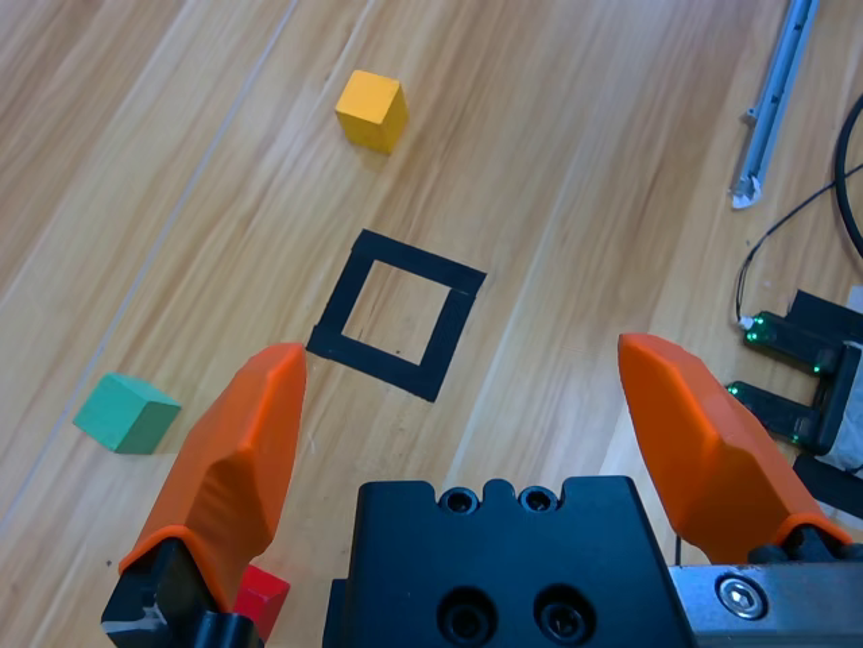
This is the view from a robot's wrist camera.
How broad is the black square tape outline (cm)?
Around 10.0 cm, I'd say.

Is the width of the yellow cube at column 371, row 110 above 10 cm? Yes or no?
no

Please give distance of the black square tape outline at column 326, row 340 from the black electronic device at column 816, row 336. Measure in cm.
About 33.0 cm.

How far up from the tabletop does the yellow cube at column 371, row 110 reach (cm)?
Its top is 4.2 cm up.

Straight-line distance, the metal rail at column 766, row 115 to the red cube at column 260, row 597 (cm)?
Best guess: 47.5 cm.

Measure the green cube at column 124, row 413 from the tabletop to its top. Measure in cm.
I'd say 4.1 cm.

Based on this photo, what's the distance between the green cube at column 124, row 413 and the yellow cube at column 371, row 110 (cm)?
27.2 cm or so.

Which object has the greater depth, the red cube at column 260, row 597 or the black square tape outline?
The black square tape outline, it's more distant.

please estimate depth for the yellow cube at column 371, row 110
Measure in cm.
Somewhere near 38.8 cm.

